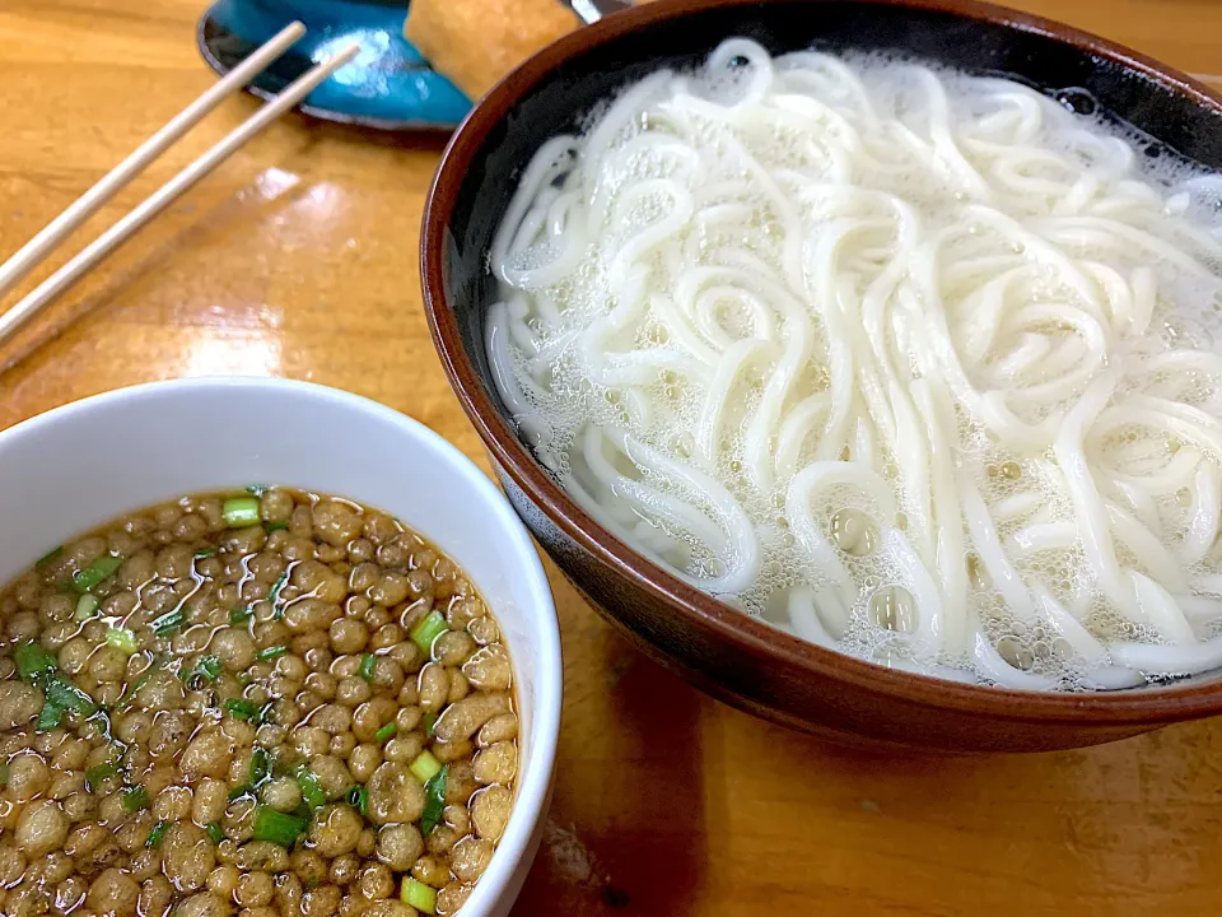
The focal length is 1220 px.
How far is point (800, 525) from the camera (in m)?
0.21
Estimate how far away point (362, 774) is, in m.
0.21
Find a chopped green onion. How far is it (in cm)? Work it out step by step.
Position in the image: (434, 800)
Edges: (425, 833), (443, 766)
Apparent size = √((443 - 425)² + (833 - 766)²) = 69 px
Real size ≈ 1.2 cm
Distance = focal length · real size / apparent size = 1220 · 1.2 / 69 = 21.2 cm
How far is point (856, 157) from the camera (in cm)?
25.9
